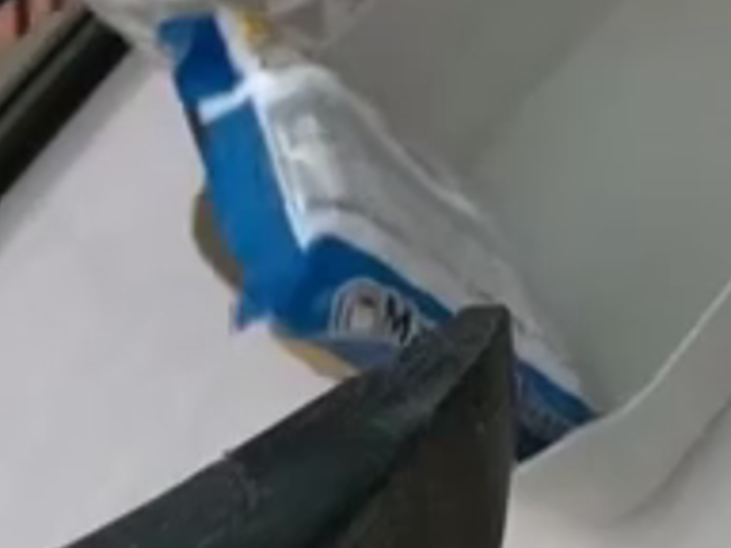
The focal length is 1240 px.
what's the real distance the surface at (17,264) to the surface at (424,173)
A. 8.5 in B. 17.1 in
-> A
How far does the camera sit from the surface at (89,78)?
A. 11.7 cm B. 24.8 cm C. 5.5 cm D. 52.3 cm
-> D
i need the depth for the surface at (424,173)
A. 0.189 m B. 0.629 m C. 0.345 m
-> C
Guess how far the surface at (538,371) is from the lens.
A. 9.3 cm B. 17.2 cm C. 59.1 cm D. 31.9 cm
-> D
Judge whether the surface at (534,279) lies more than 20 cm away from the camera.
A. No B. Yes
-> B
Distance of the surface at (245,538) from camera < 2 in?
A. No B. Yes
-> A
